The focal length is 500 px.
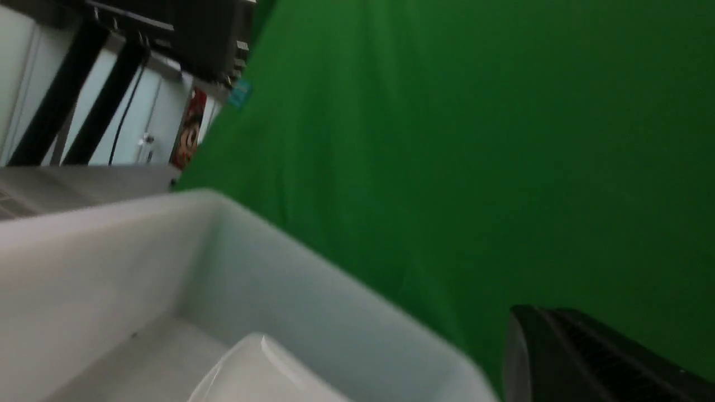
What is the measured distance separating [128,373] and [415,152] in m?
0.408

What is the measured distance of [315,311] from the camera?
612mm

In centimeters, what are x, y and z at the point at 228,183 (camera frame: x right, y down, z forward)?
(-17.1, -3.1, 65.8)

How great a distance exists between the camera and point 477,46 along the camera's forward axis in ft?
2.101

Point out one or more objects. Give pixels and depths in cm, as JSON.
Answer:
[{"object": "green backdrop", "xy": [447, 139], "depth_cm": 65.0}]

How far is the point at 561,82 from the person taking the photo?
0.643m

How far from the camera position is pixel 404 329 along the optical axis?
2.014ft

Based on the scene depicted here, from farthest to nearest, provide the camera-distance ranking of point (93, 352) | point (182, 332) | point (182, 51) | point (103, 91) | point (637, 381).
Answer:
point (103, 91), point (182, 51), point (182, 332), point (93, 352), point (637, 381)

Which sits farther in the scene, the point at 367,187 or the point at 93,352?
the point at 367,187

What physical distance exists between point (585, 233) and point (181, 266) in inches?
19.74

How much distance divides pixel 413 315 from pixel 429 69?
32.1 cm

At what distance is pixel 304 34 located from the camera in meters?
0.643

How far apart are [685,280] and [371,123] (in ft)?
1.504

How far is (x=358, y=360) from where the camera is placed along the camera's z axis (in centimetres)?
61.5

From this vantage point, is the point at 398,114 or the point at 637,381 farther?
the point at 398,114

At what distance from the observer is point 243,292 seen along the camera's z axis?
610 mm

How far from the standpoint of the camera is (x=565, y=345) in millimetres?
96

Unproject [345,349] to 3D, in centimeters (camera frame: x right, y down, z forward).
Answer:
(-1.7, 17.3, 61.5)
